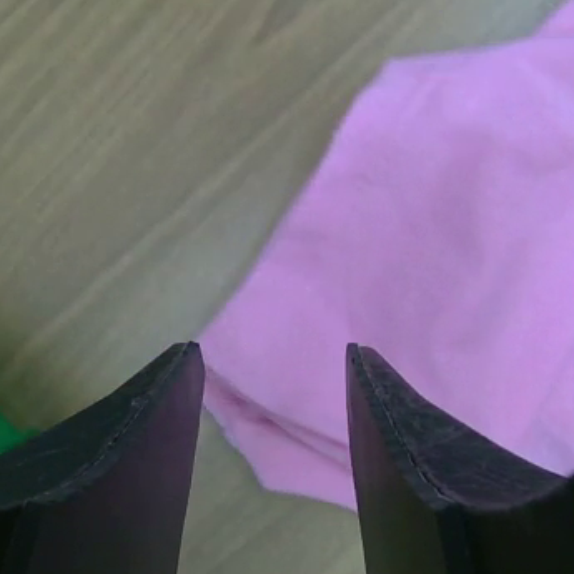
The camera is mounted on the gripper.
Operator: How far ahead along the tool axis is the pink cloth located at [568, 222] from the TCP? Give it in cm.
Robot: About 8.9 centimetres along the axis.
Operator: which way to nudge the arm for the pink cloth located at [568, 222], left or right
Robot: Going by the photo, right.
